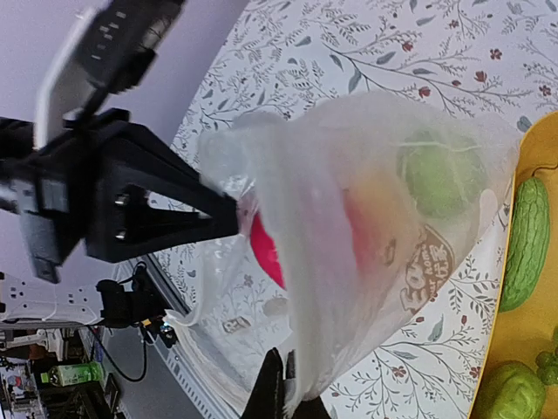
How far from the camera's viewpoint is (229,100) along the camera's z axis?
0.512m

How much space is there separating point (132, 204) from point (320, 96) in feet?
1.077

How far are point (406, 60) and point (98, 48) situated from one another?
13.90 inches

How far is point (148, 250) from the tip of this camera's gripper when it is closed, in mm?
95

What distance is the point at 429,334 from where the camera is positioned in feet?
0.897

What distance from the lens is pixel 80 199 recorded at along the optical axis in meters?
0.110

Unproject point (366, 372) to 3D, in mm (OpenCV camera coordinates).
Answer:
(102, 194, 306)

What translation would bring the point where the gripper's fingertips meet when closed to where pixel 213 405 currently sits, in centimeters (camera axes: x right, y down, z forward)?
(-12.1, 29.7, 34.5)

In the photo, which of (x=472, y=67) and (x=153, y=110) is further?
(x=153, y=110)

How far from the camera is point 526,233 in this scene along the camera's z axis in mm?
197

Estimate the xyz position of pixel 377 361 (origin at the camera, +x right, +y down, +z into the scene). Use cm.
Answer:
(11.3, 17.8, 30.1)

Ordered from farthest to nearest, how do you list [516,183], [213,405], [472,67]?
[213,405], [472,67], [516,183]

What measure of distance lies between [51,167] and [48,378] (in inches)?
37.32

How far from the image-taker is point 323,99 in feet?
1.289

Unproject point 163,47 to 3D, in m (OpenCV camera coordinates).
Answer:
(-0.245, -0.336, 0.529)

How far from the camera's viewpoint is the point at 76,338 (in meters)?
1.007

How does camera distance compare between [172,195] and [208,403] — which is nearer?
[172,195]

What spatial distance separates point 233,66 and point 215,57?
7.8 centimetres

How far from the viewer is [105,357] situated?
724 mm

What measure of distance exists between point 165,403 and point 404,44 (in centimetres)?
79.0

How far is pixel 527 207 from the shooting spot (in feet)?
0.659

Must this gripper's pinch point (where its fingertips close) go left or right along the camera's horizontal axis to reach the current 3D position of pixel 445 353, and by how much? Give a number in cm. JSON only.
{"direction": "right", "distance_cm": 17.5}

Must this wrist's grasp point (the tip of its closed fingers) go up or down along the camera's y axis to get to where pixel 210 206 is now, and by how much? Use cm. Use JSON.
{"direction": "up", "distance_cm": 5.3}

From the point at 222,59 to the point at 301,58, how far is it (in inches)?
8.04

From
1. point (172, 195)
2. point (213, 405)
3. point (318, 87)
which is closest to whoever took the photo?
point (172, 195)

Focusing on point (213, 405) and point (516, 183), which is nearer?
point (516, 183)

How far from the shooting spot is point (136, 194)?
14.1cm
